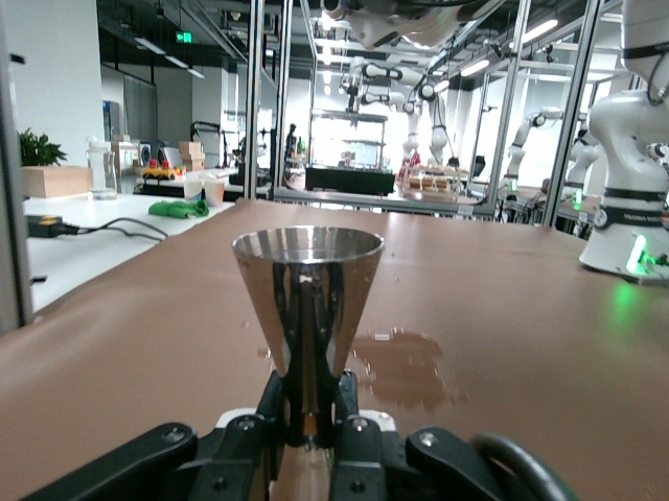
What is the distance between the camera and the spot at pixel (254, 199)? [inches] 62.2
If you measured from the camera, would the spot at pixel (555, 258) or the spot at pixel (383, 407) be closer? spot at pixel (383, 407)
What's the 3D distance the spot at pixel (254, 199) to the spot at pixel (133, 273)? [inches] 38.2
Depth comparison between the spot at pixel (628, 332) and the spot at pixel (643, 196): which is farther? spot at pixel (643, 196)
What depth does the camera see the spot at pixel (564, 271) at? [inches] 35.2
Between the spot at pixel (564, 271) and the spot at pixel (643, 196), how far is it? [inches] 8.5
Checking: how far is the spot at pixel (133, 273) from my camera right now? [inches] 25.2
